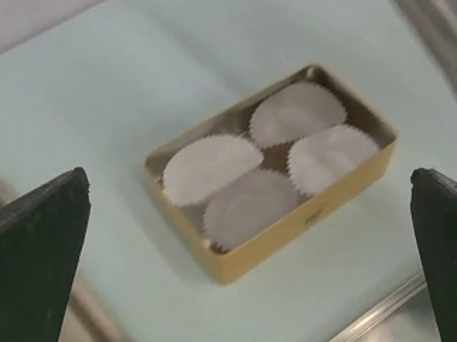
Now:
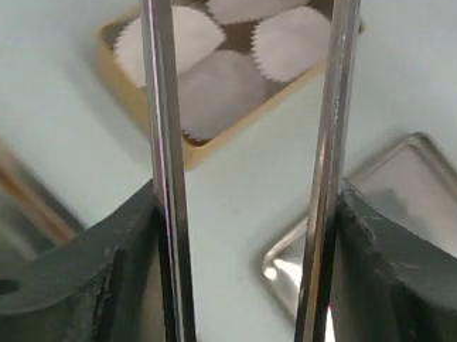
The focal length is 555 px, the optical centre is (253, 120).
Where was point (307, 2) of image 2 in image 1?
[344, 120]
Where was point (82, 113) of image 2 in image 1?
[135, 233]
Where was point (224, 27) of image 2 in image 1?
[264, 150]
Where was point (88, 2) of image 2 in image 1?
[151, 139]
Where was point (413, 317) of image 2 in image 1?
on the gripper
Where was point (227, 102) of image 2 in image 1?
[261, 216]
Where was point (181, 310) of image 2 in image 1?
moved
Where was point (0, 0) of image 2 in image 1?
[81, 144]
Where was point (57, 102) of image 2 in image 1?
[115, 224]
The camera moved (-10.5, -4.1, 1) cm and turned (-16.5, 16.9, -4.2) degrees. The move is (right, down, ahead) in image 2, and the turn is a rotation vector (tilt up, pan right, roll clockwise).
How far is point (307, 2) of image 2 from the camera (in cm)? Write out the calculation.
Match in image 1: (344, 120)
Lens distortion: small
Corrected for the turn = (344, 120) rotated by (16.5, -16.9, 4.2) degrees = (184, -44)
Disparity in x = 184 - 307 = -123 px
Pixels from centre = 184 - 253 = -69 px
Depth = (focal length × move right - pixels from centre × move ahead) / disparity = (555 × (-10.5) - (-69) × 1) / (-123) = (-5827.5 - (-69)) / (-123) = -5758.5 / (-123) = 46.8 cm
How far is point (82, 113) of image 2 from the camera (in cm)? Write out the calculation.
Match in image 1: (135, 233)
Lens distortion: small
Corrected for the turn = (135, 233) rotated by (16.5, -16.9, 4.2) degrees = (-54, 58)
Disparity in x = -54 - 82 = -136 px
Pixels from centre = -54 - 253 = -307 px
Depth = (focal length × move right - pixels from centre × move ahead) / disparity = (555 × (-10.5) - (-307) × 1) / (-136) = (-5827.5 - (-307)) / (-136) = -5520.5 / (-136) = 40.6 cm
